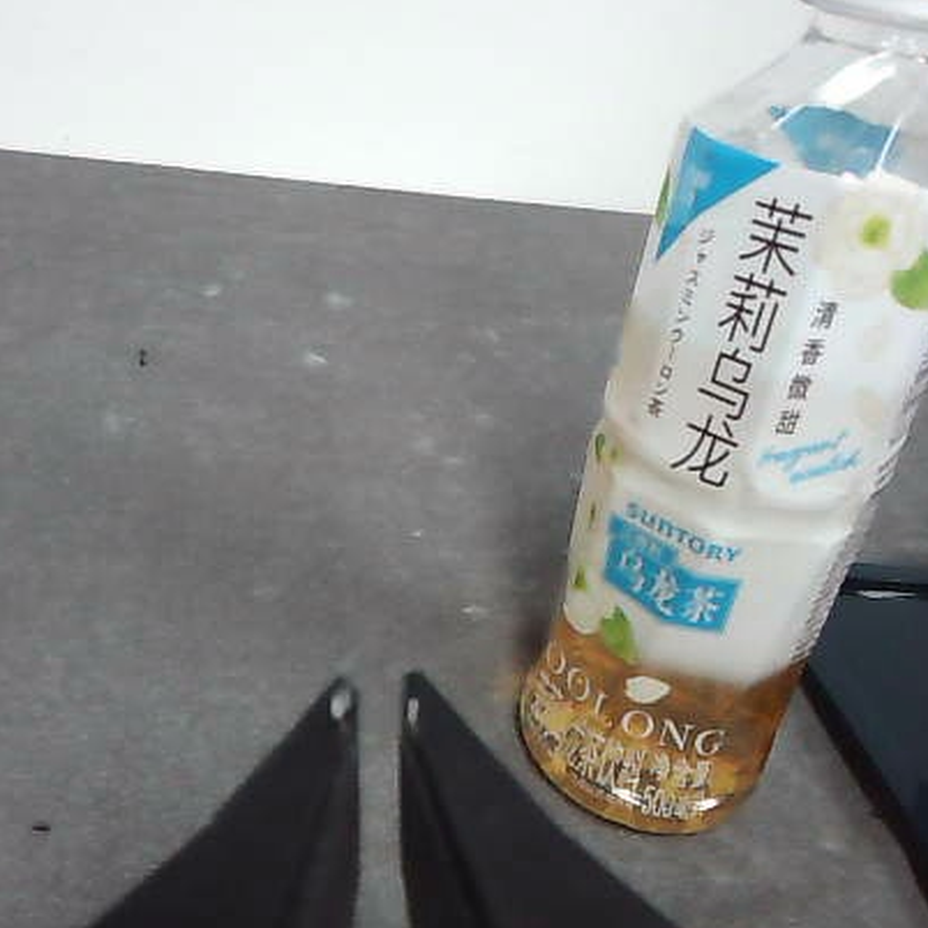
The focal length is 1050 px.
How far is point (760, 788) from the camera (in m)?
0.294
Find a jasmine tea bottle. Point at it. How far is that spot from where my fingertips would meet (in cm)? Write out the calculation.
Where the fingertips would meet: at (390, 708), depth ≈ 12.3 cm
Jasmine tea bottle: at (744, 398), depth ≈ 20.0 cm
Forward = object depth − fingertip depth = 20.0 − 12.3 = 7.7 cm
Right of the fingertips ≈ 6.8 cm
Down from the fingertips ≈ -4.1 cm
Distance = √(forward² + right² + down²) = √(7.7² + 6.8² + (-4.1)²) = 11.1 cm
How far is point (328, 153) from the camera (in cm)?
71.0
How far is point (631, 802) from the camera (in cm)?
26.3
